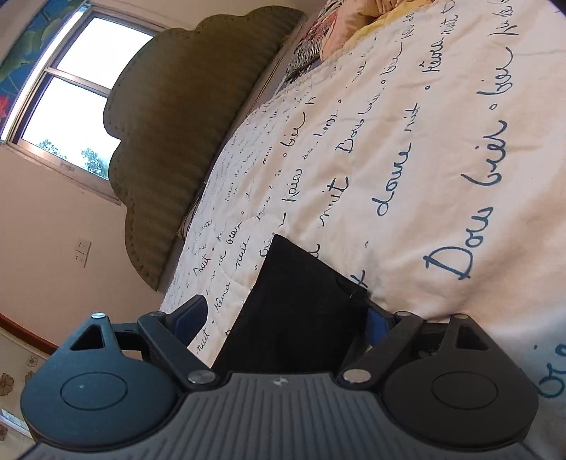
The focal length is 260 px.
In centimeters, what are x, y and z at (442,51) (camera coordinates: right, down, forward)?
(11.6, -14.2, 13.3)

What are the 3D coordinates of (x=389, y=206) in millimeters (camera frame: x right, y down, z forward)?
(57, -20, 139)

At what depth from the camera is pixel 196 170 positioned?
1446 mm

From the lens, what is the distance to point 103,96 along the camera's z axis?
3.942ft

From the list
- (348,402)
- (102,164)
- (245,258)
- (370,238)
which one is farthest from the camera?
(102,164)

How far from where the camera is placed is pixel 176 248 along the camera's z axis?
151.2 centimetres

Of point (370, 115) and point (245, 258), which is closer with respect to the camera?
point (370, 115)

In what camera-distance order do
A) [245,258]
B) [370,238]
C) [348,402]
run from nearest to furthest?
[348,402] < [370,238] < [245,258]

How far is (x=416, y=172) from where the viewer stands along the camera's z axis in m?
0.127

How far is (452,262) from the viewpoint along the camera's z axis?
0.093 m

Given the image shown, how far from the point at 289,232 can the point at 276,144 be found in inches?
6.33

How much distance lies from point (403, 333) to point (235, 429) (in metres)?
0.057

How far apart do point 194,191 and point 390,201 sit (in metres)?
1.482

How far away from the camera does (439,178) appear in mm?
111

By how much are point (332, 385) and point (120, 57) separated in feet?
6.639

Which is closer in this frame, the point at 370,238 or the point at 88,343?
the point at 88,343

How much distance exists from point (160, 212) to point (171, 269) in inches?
14.33

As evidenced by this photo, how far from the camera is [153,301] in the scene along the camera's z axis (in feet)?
5.098

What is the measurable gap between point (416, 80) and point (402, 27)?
13.3cm

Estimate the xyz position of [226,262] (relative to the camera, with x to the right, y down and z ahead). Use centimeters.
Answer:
(-7.9, 2.8, 33.9)

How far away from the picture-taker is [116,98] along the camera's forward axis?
45.46 inches

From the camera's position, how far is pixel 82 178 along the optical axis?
1250mm

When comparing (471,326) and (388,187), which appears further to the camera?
(388,187)
